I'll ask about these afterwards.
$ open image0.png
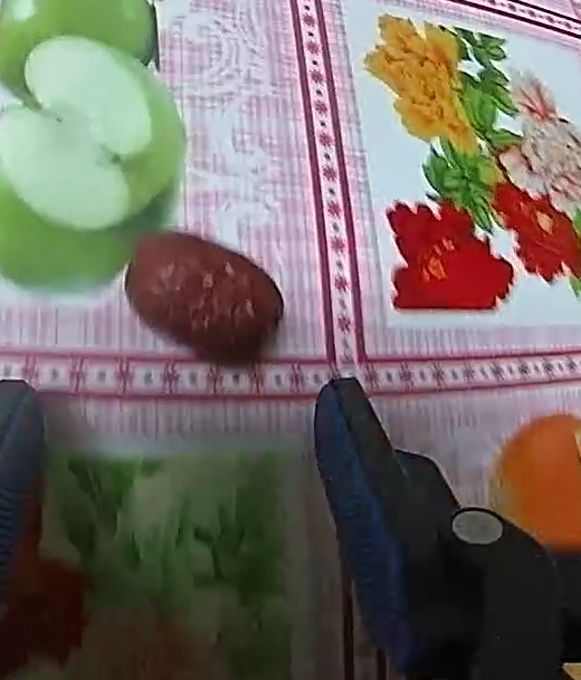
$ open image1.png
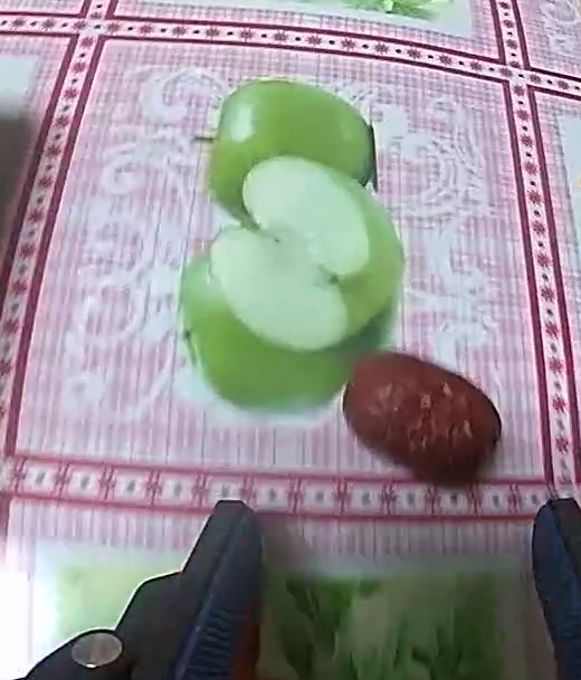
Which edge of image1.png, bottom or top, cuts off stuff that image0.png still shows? Bottom.
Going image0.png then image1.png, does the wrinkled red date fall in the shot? Yes.
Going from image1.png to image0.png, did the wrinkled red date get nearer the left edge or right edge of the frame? Left edge.
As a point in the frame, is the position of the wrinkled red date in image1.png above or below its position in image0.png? Below.
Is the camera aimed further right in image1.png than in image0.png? No.
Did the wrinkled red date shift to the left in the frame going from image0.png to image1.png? No.
